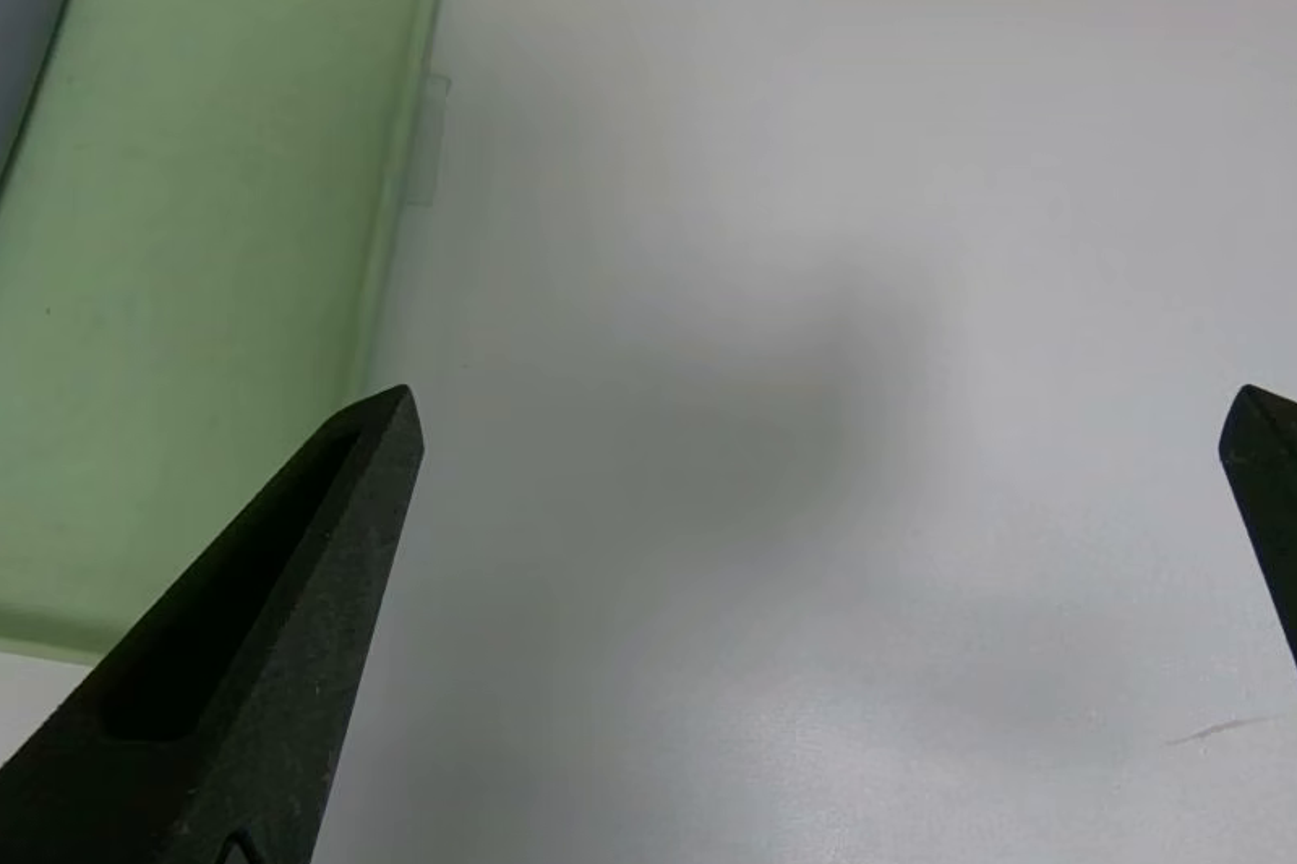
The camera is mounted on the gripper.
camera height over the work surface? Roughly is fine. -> roughly 236 millimeters
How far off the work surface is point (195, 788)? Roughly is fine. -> roughly 167 millimeters
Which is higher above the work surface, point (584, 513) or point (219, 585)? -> point (219, 585)
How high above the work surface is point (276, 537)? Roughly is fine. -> roughly 144 millimeters
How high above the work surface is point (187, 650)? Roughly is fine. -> roughly 154 millimeters
